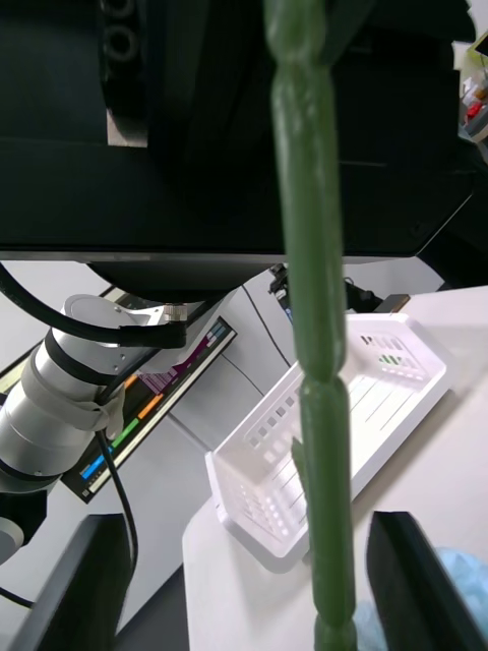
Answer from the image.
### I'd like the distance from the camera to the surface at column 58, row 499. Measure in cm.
The depth is 221.5 cm.

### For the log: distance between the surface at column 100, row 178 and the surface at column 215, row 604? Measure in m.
Best guess: 0.680 m.

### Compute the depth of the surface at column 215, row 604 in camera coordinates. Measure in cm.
Estimated at 58.8 cm.

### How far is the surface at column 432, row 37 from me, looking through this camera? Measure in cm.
The surface at column 432, row 37 sits about 8.2 cm away.

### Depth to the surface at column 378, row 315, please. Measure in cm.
Approximately 60.2 cm.

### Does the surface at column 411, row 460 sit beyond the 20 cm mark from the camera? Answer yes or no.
Yes.

